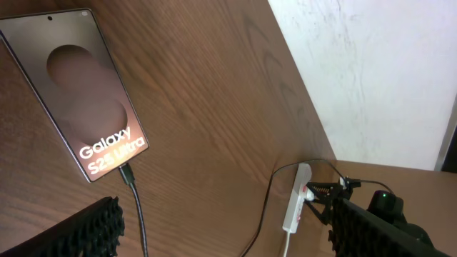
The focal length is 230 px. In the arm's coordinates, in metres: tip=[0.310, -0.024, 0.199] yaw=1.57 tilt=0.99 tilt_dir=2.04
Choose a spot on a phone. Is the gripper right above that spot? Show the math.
Phone: at (54, 41)
Going straight down, the gripper lands at: (52, 154)
Gap right in the image ≈ 0.001 m
Gap up in the image ≈ 0.103 m
Image right, in the arm's axes = (cos(yaw), sin(yaw)) = (cos(1.57), sin(1.57)) = (0.001, 1.000)
Image up, in the arm's axes = (-sin(yaw), cos(yaw)) = (-1.000, 0.001)
Move = gap right × image right + gap up × image up = 0.001 × (0.001, 1.000) + 0.103 × (-1.000, 0.001) = (-0.103, 0.001) m
Goal = tip + move = (0.310, -0.024) + (-0.103, 0.001) = (0.207, -0.023) m
Length of the move = √((-0.103)² + 0.001²) = 0.103 m
Lined up (within 0.02 m)? 0.103 ≥ 0.02, so no
